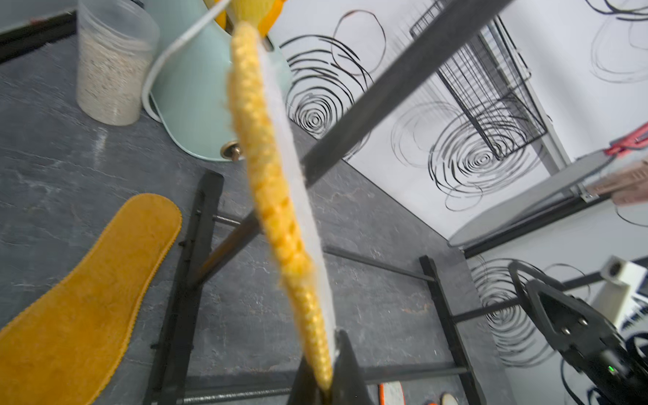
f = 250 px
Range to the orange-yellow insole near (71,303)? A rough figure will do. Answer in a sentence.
It's 21 cm away.

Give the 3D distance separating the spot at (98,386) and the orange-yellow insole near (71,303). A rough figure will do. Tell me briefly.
Roughly 7 cm.

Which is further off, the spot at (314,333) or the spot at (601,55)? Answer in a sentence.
It's the spot at (601,55).

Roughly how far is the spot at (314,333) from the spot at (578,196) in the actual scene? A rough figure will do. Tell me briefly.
Best guess: 105 cm.

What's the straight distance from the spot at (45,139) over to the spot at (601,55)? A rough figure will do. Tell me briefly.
~93 cm

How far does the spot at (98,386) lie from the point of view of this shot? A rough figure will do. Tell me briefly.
Roughly 20 cm.

